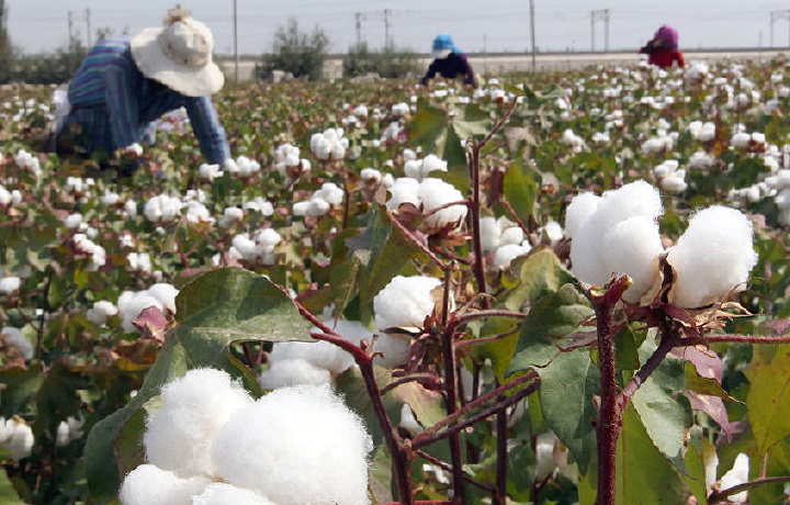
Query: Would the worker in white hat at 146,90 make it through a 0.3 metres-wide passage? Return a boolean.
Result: false
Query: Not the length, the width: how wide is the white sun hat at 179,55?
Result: 0.33 metres wide.
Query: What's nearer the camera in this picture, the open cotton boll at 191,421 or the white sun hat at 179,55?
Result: That would be the open cotton boll.
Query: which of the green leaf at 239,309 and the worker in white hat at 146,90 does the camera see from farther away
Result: The worker in white hat, by depth.
